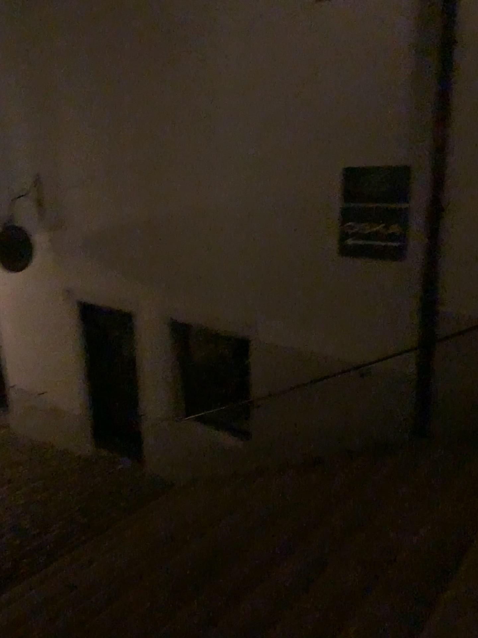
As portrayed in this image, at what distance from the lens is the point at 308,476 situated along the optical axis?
14.7 feet

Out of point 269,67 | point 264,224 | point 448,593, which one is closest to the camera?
point 448,593

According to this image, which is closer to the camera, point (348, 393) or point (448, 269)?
point (448, 269)

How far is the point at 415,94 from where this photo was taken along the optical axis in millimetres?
3715

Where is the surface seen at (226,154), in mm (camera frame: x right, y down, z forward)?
(-106, -1465, 4902)

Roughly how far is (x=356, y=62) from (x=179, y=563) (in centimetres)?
383

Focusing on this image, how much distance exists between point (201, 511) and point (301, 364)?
1.60 m

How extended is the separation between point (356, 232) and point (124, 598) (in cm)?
315

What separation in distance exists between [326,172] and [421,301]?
4.22ft

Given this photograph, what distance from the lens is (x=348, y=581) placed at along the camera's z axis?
252 cm

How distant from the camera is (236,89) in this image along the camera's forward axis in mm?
4645

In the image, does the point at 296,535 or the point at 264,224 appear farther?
the point at 264,224

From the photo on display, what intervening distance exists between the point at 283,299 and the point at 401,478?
1.91 metres

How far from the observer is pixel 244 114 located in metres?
4.65

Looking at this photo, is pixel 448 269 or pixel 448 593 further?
pixel 448 269

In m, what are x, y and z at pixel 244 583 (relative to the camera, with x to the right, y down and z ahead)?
(0.03, 1.49, 2.90)

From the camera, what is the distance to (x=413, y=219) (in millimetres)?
3898

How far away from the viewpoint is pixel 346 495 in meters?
3.67

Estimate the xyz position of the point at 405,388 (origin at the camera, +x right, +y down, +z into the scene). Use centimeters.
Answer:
(137, 63, 429)

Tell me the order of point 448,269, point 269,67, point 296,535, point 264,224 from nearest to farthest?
point 296,535
point 448,269
point 269,67
point 264,224

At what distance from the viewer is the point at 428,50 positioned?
11.7 feet

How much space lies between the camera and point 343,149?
4.14 m

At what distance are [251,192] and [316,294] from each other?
1103mm
